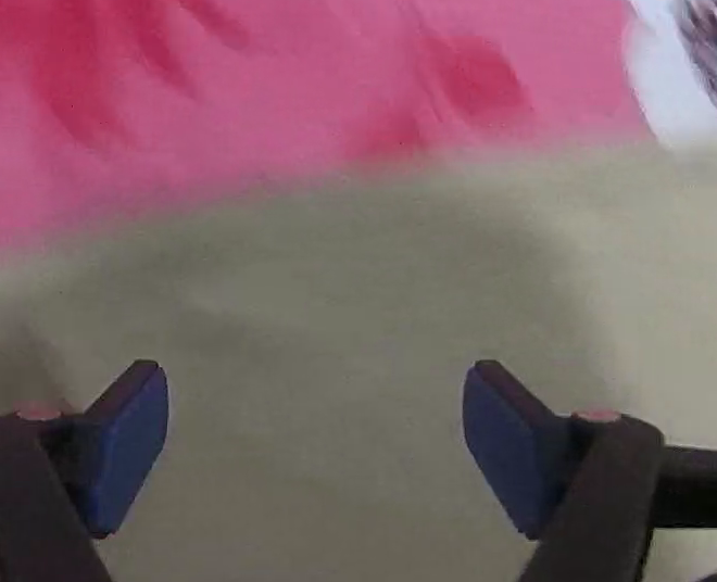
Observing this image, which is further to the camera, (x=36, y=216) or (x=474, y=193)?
(x=474, y=193)

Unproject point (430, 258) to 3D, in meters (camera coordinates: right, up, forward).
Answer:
(0.025, 0.011, 0.285)

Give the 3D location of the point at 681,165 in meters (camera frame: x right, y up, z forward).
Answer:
(0.154, 0.056, 0.363)

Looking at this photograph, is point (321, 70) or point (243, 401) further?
point (321, 70)

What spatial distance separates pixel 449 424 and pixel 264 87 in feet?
0.452

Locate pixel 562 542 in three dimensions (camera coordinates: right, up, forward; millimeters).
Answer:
(20, -25, 75)

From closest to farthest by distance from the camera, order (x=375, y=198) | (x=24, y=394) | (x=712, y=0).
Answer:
1. (x=24, y=394)
2. (x=375, y=198)
3. (x=712, y=0)

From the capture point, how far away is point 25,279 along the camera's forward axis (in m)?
0.226

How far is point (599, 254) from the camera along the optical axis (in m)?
0.318

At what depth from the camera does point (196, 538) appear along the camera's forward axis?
0.719 feet

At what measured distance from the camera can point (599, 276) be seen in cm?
31.4

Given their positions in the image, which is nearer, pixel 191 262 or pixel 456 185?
pixel 191 262

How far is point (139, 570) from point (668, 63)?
0.352 m

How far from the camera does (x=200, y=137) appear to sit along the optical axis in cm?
27.7

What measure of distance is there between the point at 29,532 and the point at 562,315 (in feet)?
0.818

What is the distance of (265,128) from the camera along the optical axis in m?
0.288

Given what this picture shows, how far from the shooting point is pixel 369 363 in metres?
0.260

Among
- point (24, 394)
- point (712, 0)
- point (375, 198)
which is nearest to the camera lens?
point (24, 394)

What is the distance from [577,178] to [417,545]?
0.551 feet

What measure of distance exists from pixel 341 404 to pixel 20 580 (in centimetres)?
18.7

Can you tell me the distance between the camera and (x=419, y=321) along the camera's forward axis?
0.273 meters

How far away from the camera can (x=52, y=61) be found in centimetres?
26.2

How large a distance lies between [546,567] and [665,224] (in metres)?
0.301
